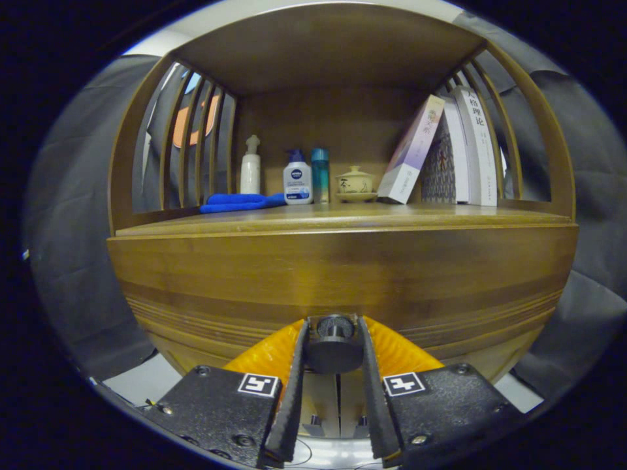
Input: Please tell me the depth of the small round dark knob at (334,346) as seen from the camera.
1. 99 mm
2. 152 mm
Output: 1
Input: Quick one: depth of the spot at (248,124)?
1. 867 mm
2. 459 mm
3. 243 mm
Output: 2
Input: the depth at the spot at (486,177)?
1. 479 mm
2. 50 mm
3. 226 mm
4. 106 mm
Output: 3
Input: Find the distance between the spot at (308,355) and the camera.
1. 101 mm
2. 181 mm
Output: 1
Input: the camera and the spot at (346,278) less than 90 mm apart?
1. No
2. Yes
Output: 1
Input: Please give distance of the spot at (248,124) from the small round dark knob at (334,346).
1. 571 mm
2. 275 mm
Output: 1
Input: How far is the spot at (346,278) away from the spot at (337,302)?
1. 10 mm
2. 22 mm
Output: 2
